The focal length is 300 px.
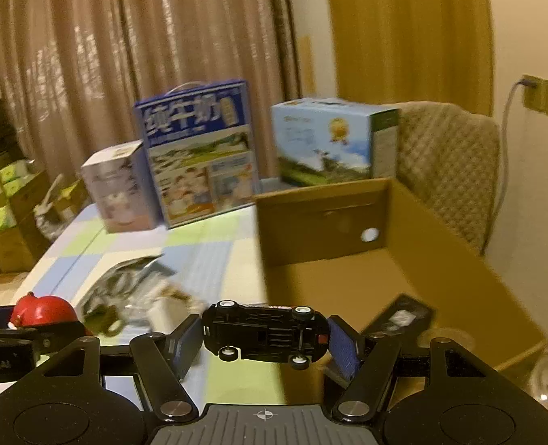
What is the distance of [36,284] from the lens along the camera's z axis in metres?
0.51

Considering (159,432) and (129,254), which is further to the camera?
(129,254)

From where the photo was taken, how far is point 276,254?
0.48 meters

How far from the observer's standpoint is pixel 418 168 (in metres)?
0.73

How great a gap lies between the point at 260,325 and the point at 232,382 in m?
0.23

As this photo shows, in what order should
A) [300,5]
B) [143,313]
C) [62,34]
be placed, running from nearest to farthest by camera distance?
[143,313] → [300,5] → [62,34]

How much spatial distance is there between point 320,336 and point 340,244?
14.28 inches

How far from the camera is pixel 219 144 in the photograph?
60.2 centimetres

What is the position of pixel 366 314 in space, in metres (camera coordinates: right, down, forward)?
(0.125, 0.122, 0.382)

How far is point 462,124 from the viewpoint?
696 mm

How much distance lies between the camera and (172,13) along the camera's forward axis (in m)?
1.24

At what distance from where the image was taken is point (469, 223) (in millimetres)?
800

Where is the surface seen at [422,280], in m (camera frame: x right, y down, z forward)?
(0.206, 0.076, 0.378)

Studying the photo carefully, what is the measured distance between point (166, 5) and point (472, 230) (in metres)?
1.69

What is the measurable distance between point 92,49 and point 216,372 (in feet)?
5.79

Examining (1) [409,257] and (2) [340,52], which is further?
(2) [340,52]

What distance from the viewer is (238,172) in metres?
0.65
